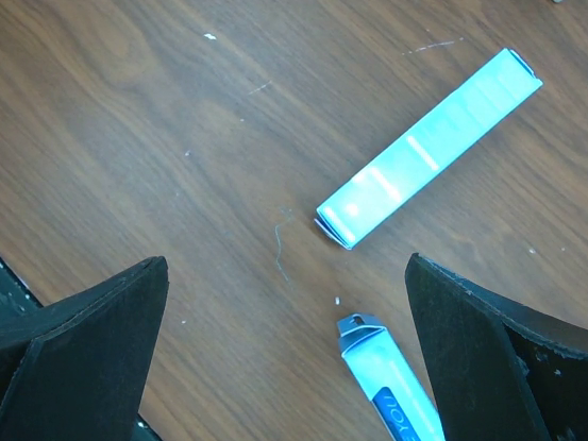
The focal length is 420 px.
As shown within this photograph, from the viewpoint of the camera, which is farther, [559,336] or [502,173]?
[502,173]

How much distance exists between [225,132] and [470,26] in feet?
0.627

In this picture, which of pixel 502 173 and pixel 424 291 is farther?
pixel 502 173

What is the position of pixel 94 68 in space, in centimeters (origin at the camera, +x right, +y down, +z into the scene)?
(-15.0, -11.4, 30.7)

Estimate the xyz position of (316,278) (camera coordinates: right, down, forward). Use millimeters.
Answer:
(16, 41, 297)

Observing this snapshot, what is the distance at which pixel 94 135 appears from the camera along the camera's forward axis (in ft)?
1.003

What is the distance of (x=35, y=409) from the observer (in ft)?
0.241

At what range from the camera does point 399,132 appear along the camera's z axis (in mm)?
297

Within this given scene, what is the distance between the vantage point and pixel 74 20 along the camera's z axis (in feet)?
1.012

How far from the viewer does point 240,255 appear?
300 millimetres

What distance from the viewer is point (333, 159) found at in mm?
298

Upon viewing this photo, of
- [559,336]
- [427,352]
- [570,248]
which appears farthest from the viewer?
[570,248]

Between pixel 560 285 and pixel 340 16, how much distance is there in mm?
246

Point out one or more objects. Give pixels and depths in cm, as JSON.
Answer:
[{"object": "table", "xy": [249, 251], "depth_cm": 30.0}]

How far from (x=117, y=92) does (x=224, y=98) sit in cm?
8.1

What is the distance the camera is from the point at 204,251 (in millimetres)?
301

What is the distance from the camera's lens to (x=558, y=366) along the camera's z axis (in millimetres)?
66

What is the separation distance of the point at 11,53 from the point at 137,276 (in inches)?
11.45
